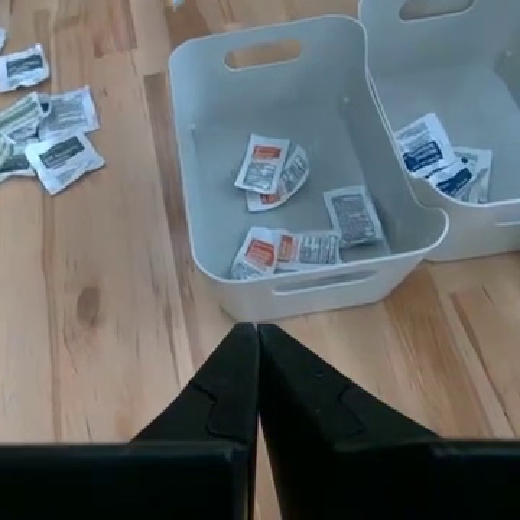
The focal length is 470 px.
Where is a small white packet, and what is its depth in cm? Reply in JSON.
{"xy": [350, 207], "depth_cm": 33.8}
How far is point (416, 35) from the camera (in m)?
0.37
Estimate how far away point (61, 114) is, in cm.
41.8
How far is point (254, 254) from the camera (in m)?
0.33
